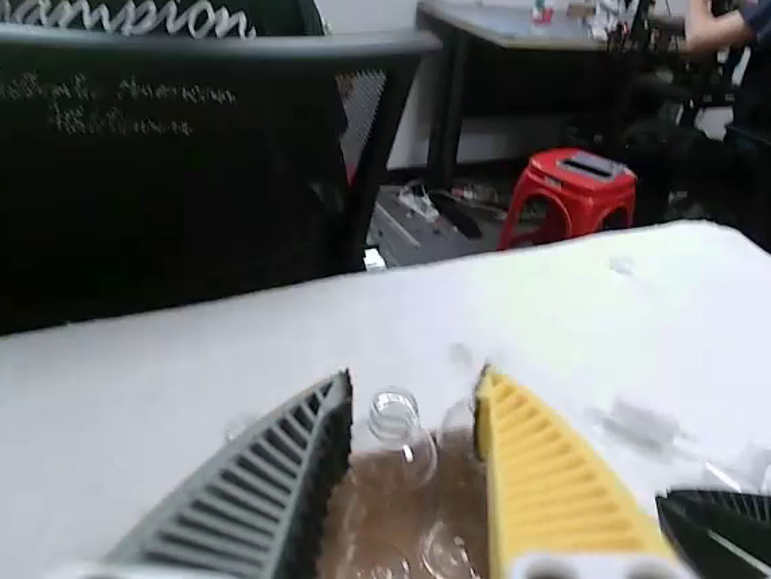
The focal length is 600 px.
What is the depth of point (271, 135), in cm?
55.5
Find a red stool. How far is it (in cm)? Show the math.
Location: (590, 189)
Edge pixels: (511, 203), (635, 179)
Size in the image = sqrt((635 - 511)^2 + (203 - 179)^2) = 126 px
Actual size: about 33.3 cm
Depth = focal length * actual size / size in the image = 600 * 33.3 / 126 = 158.6 cm
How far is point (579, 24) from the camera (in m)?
2.019
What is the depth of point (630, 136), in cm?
173.1
